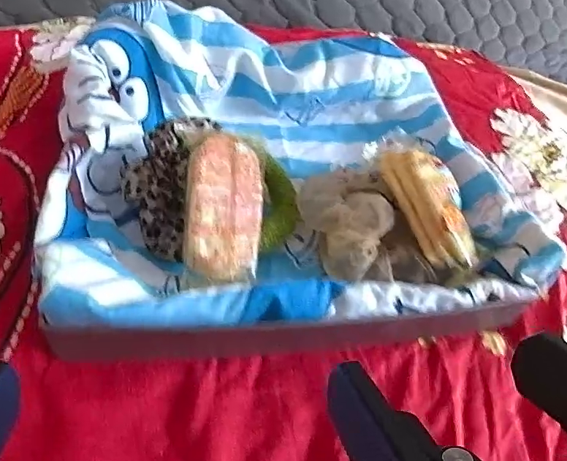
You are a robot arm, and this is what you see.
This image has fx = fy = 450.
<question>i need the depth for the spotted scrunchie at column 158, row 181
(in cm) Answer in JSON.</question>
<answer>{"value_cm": 26.1}</answer>
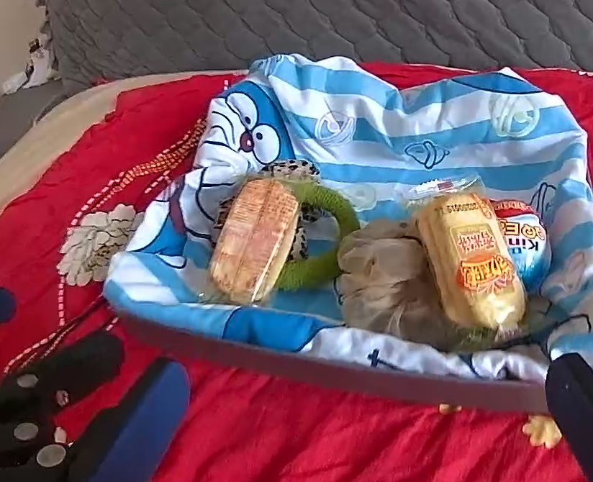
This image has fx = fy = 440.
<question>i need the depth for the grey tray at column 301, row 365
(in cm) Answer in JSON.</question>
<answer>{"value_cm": 23.3}</answer>
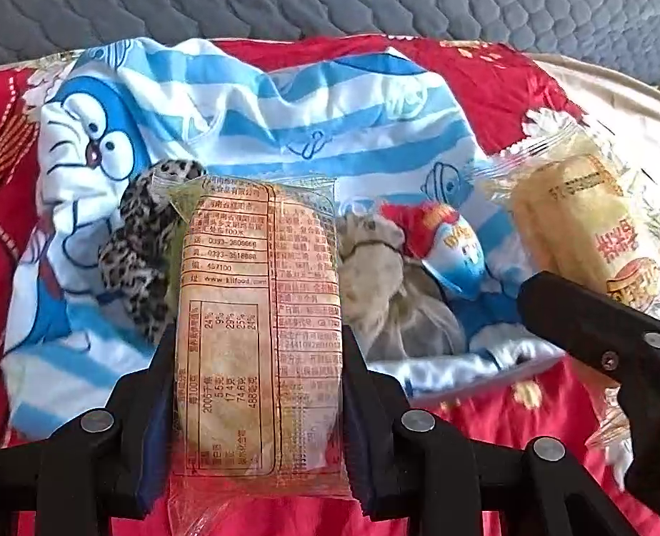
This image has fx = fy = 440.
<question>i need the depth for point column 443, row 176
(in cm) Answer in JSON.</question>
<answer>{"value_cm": 32.0}</answer>
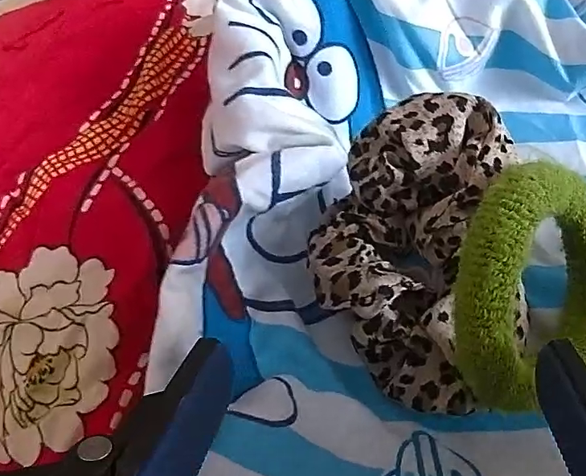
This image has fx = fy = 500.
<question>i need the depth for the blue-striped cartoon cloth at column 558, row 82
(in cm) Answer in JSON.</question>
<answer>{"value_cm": 20.6}</answer>
